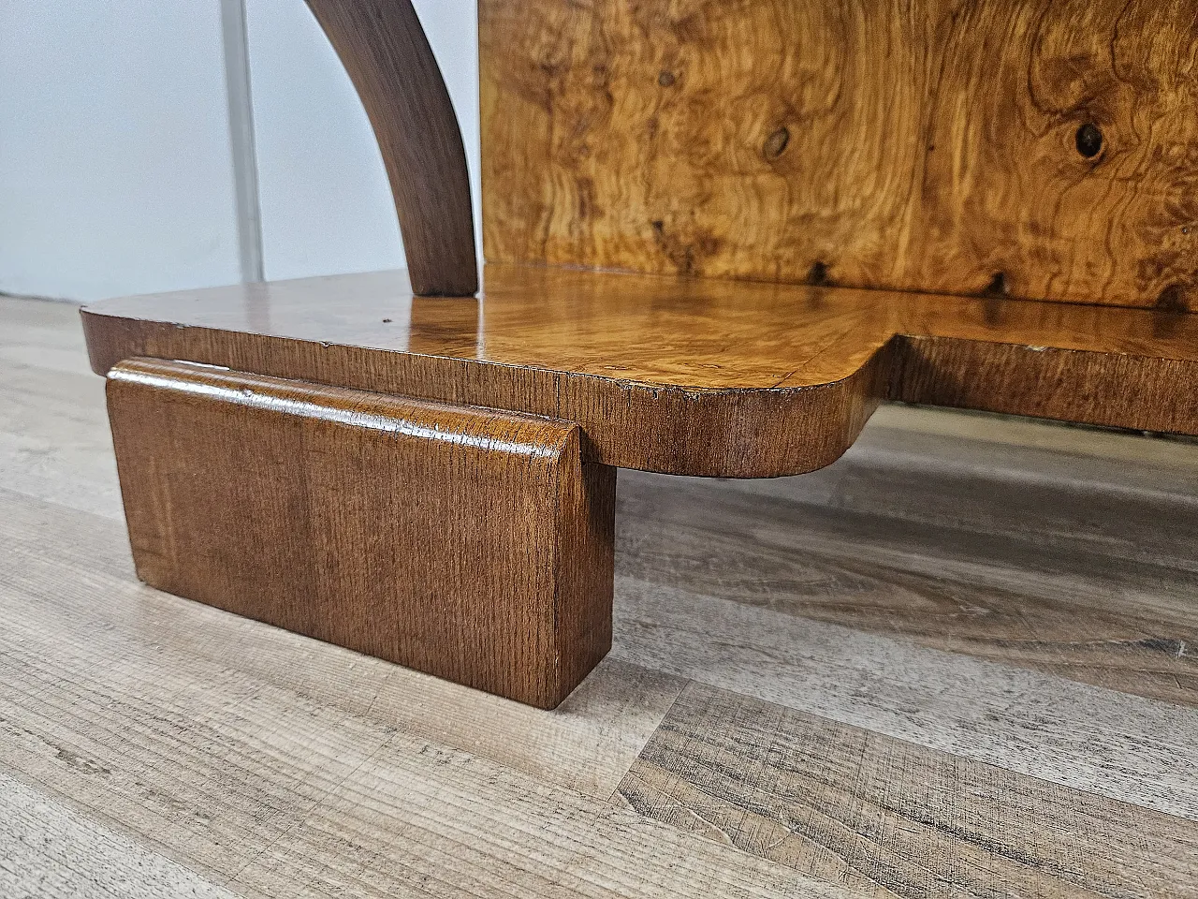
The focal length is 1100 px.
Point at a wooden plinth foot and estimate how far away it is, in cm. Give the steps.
Position in the image: (371, 522)
Edge pixels: (115, 442), (611, 597)
Apparent size = sqrt((611 - 115)^2 + (597 - 442)^2) = 520 px
Actual size ≈ 22.0 cm
Depth = focal length * actual size / apparent size = 1100 * 22.0 / 520 = 46.5 cm
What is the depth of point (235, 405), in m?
0.484
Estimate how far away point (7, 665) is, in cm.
48.2
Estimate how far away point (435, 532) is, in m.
0.449
